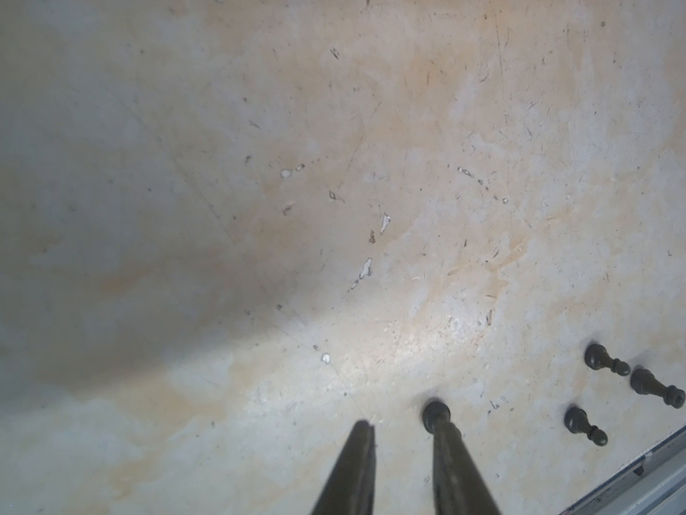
Seen from the wrist camera, the black pawn near (575, 419) is offset from the fingertips by 116mm right.
To be level with the black pawn near (575, 419), the gripper must still advance 76mm.
